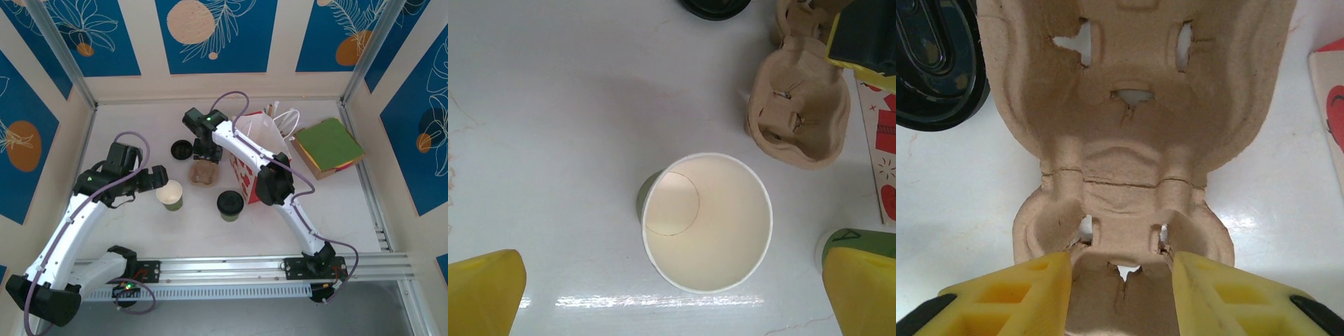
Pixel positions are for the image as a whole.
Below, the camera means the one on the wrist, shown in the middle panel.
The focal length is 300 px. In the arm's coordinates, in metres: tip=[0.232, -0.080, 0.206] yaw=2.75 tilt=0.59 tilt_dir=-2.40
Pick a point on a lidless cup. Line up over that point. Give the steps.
Lidless cup: at (707, 222)
Spot straight below the gripper: (616, 207)
Offset right in the image: about 0.080 m
Offset up in the image: about -0.013 m
Image right, in the arm's axes = (cos(yaw), sin(yaw)) = (cos(2.75), sin(2.75)) = (-0.924, 0.382)
Image up, in the arm's axes = (-sin(yaw), cos(yaw)) = (-0.382, -0.924)
Move = offset right * image right + offset up * image up = 0.080 * (-0.924, 0.382) + (-0.013) * (-0.382, -0.924) = (-0.069, 0.043) m
New position = tip + move = (0.232, -0.080) + (-0.069, 0.043) = (0.163, -0.037) m
Length of the move = sqrt((-0.069)^2 + 0.043^2) = 0.081 m
Already lined up (within 0.02 m)? 0.081 >= 0.02, so no
